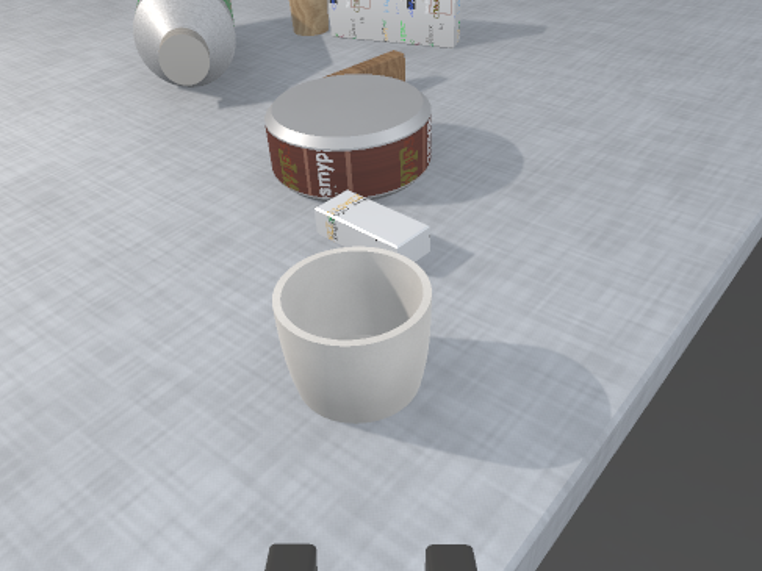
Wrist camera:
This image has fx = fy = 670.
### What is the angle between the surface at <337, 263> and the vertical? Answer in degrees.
Around 1°

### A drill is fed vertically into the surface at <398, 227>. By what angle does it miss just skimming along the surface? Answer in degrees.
Around 90°

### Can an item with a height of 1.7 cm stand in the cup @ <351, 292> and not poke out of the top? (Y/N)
Y

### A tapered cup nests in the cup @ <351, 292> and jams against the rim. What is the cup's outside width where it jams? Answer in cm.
Around 4.6 cm

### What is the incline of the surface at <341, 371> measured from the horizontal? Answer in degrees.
Around 88°

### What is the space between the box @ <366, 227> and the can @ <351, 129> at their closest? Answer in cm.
Around 0.7 cm

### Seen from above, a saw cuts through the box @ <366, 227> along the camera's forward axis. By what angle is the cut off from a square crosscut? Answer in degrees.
Around 43°

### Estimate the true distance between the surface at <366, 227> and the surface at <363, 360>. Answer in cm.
Around 10.3 cm

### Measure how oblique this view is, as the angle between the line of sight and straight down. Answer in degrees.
Around 52°

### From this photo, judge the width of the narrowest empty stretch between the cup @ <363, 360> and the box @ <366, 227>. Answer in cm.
Around 3.7 cm

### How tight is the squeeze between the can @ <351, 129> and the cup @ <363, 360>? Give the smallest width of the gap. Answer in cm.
Around 9.2 cm

